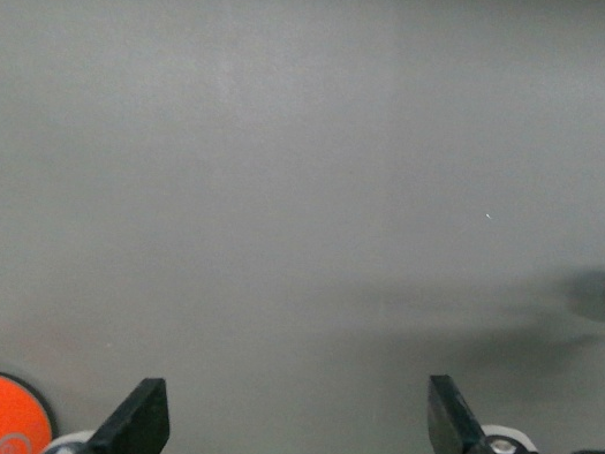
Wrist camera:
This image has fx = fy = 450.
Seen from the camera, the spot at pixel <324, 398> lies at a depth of 62.6 centimetres.
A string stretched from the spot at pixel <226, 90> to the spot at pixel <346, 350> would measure 38.0 centimetres.
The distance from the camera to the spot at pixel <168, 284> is 61.3 centimetres.
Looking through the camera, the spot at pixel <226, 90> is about 57.1 centimetres away.
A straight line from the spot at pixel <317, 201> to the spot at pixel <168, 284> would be 23.1 centimetres long.
